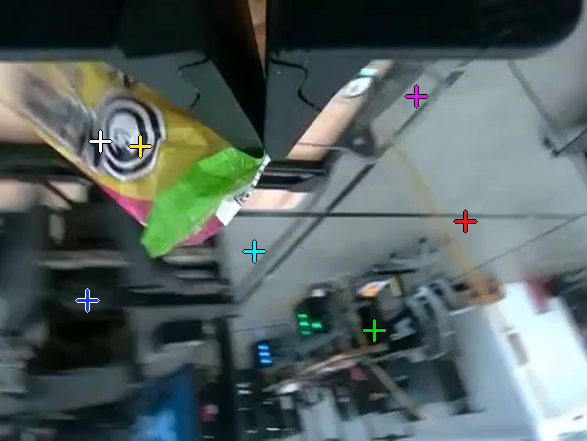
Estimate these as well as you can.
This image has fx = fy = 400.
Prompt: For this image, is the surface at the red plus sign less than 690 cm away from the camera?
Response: Yes

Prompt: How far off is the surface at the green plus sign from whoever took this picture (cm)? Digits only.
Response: 464

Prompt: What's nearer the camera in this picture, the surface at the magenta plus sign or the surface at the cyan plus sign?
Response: surface at the magenta plus sign

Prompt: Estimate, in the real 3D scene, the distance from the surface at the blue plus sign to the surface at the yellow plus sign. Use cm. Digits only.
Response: 19

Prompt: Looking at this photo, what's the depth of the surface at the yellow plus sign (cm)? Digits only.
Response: 11

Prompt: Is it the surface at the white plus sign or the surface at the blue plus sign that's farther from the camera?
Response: surface at the blue plus sign

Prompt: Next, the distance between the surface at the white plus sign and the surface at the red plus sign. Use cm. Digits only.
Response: 402

